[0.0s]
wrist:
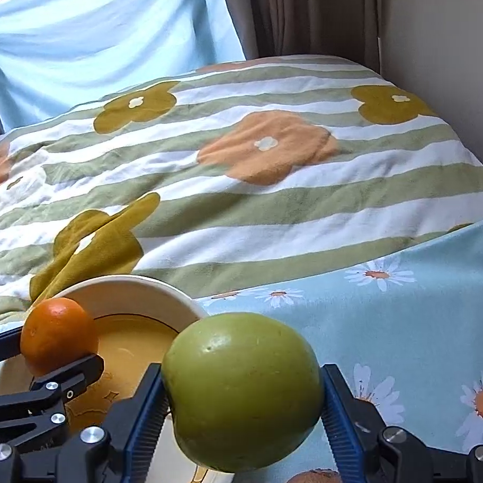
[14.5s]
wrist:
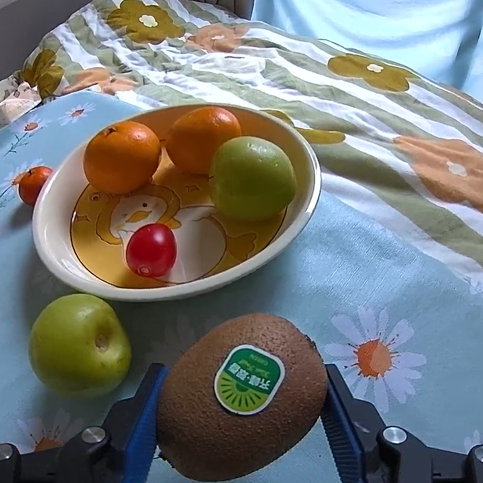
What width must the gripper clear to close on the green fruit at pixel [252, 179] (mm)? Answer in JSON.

{"result_mm": 52}

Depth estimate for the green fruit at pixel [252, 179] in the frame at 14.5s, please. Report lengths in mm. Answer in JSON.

{"result_mm": 178}

